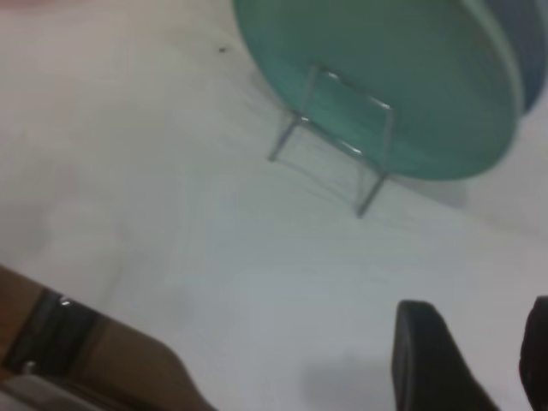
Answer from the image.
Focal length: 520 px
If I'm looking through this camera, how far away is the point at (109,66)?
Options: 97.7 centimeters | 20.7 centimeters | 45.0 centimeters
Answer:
45.0 centimeters
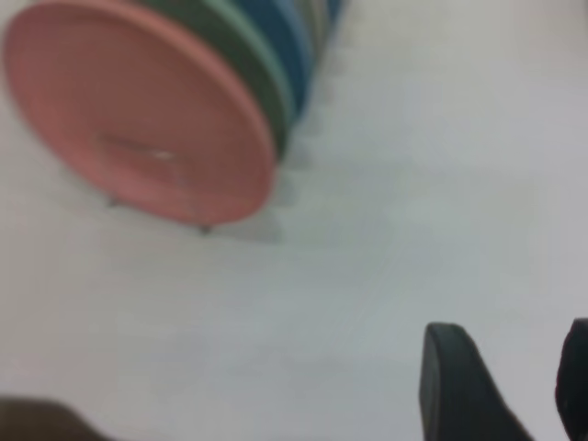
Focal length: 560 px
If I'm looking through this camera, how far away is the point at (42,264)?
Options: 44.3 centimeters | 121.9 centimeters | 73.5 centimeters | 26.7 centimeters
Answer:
44.3 centimeters
